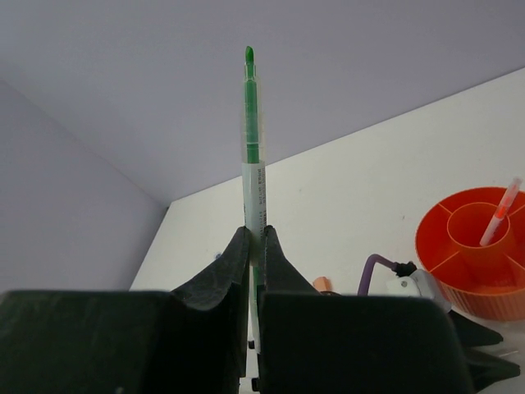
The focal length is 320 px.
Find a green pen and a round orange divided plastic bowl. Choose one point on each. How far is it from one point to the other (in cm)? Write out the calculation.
Green pen: pixel (254, 176), depth: about 13.5 cm
Round orange divided plastic bowl: pixel (481, 278), depth: about 38.3 cm
Difference in the image plane: about 28.3 cm
Depth difference = 38.3 - 13.5 = 24.8 cm
Distance = sqrt(difference in the image plane^2 + depth difference^2) = sqrt(28.3^2 + 24.8^2) = 37.6 cm
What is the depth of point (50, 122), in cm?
95.4
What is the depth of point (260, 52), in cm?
69.0
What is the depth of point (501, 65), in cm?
62.3
